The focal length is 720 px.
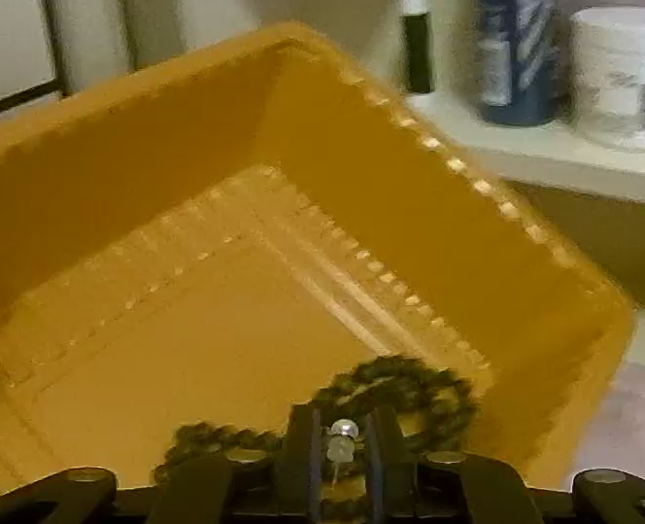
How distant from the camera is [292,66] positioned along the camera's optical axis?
32.8cm

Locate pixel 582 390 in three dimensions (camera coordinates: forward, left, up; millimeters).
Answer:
(254, -96, -48)

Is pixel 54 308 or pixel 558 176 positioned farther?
pixel 558 176

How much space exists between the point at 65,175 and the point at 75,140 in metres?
0.013

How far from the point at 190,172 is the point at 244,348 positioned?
8.1 centimetres

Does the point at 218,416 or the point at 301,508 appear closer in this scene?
the point at 301,508

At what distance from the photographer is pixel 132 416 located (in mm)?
244

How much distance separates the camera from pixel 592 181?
0.972 feet

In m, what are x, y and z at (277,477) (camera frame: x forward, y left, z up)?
(0.094, 0.006, -0.029)

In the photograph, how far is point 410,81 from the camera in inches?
15.21

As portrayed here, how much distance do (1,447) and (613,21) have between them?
11.59 inches

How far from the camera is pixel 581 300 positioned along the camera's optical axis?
302mm

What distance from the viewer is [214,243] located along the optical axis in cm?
30.8

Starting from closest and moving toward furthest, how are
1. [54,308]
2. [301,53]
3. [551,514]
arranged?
[551,514]
[54,308]
[301,53]

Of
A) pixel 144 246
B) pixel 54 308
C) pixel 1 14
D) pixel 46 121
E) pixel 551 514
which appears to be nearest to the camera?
pixel 551 514

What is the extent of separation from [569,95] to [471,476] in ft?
0.997

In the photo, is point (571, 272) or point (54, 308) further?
point (571, 272)

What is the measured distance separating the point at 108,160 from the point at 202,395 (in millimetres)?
94

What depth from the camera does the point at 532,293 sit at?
1.028ft

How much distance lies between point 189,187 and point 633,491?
0.257 meters

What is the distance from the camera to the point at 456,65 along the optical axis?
38.6cm

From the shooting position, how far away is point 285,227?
333 mm

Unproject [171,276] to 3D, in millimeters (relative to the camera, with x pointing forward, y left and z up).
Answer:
(288, 61, -6)
